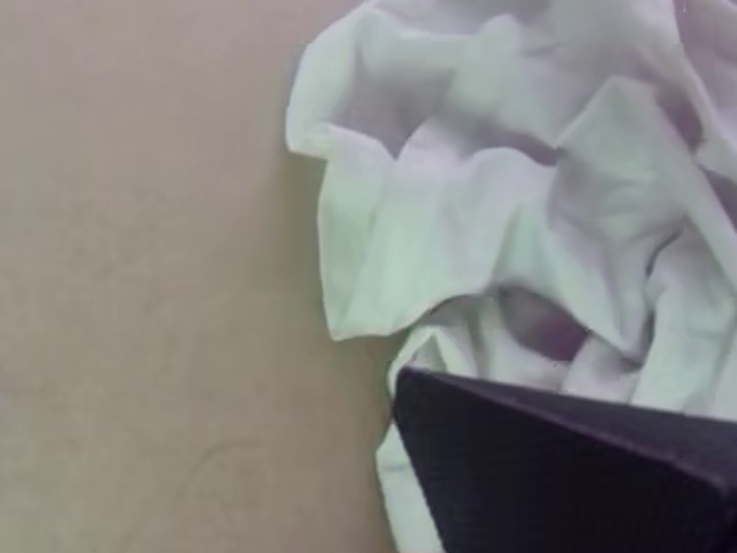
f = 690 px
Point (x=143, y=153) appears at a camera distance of 239 mm.
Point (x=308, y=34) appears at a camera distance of 282 mm.
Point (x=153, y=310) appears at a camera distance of 227 mm.
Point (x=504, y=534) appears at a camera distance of 84 mm.
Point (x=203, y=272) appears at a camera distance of 237 mm.
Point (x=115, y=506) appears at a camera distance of 206 mm.
